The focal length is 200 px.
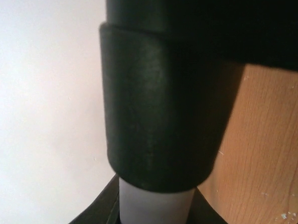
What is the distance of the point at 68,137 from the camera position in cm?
51.0

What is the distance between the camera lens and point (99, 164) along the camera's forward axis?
1.973 ft

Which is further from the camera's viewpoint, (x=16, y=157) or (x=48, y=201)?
(x=48, y=201)

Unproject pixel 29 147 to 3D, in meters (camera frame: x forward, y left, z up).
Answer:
(0.480, 0.294, -0.086)

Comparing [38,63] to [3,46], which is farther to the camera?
[38,63]

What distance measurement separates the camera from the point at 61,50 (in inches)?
15.70

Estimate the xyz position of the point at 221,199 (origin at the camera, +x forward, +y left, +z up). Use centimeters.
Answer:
(33.3, -12.3, -14.8)

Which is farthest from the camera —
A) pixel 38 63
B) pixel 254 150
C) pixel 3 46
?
pixel 38 63

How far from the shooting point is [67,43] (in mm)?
396

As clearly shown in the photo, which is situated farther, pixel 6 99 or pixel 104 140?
pixel 104 140

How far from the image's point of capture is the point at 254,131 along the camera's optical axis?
0.677ft

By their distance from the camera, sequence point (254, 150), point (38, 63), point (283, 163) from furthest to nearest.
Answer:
point (38, 63)
point (254, 150)
point (283, 163)

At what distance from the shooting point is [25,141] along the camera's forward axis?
18.49 inches

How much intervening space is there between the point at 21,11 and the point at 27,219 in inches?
23.25

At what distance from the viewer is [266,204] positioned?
229 millimetres

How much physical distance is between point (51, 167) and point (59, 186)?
3.27 inches

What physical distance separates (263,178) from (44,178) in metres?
0.545

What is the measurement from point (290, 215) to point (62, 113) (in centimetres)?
45.4

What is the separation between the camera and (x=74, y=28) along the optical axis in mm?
387

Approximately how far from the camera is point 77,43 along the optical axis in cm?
40.3

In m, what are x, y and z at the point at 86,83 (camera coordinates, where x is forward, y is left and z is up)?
(0.456, 0.144, 0.065)

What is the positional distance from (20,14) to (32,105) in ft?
0.608

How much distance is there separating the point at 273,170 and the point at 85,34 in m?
0.393
